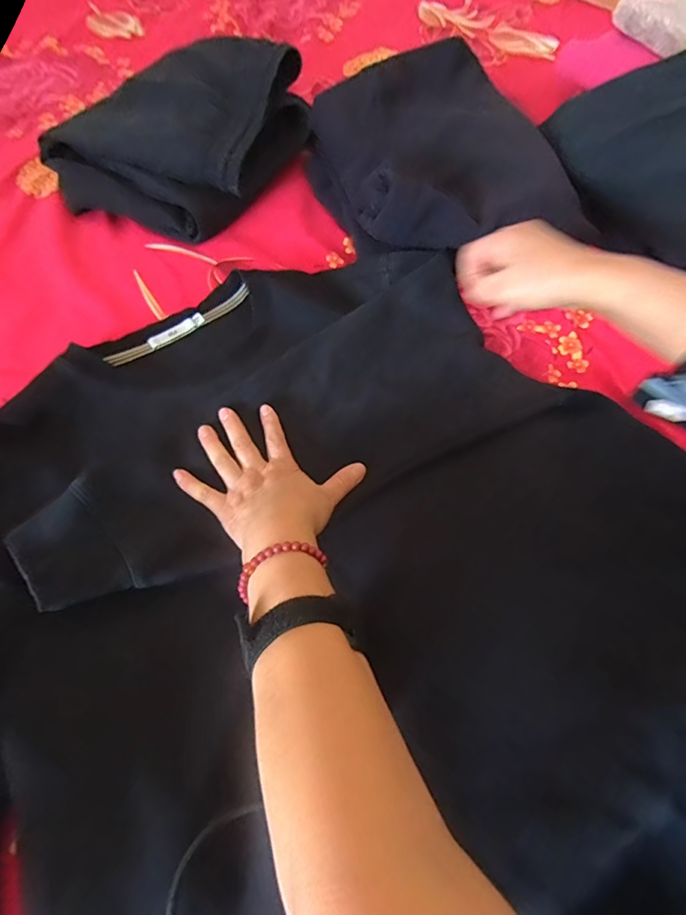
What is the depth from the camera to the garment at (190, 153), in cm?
59.6
